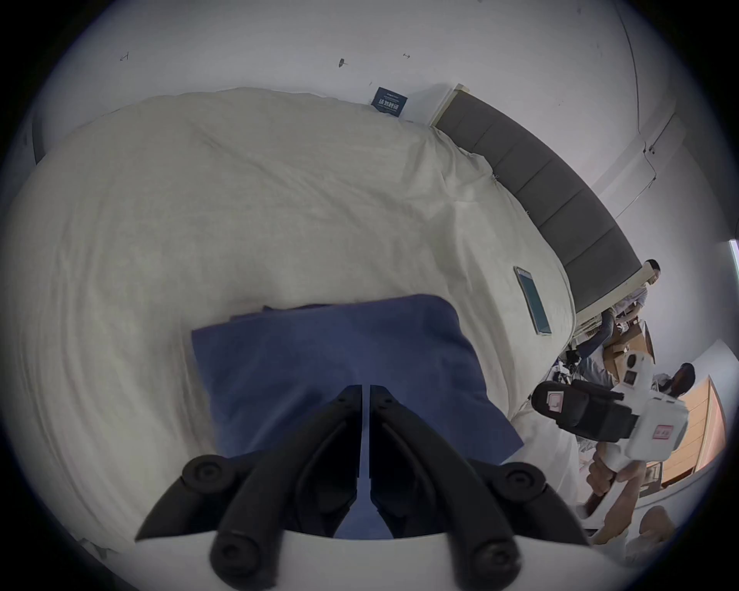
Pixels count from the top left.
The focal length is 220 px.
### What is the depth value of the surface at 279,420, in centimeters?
13.4

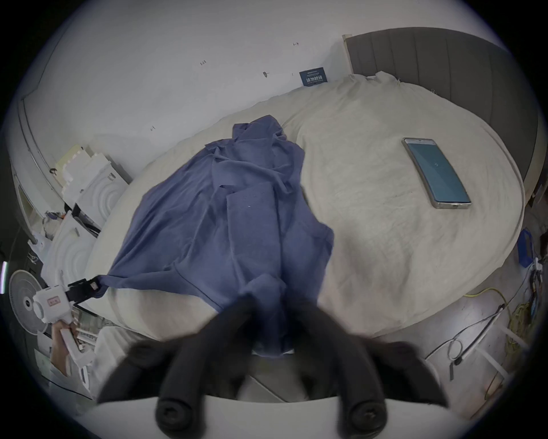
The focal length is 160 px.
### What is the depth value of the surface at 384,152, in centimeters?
22.3

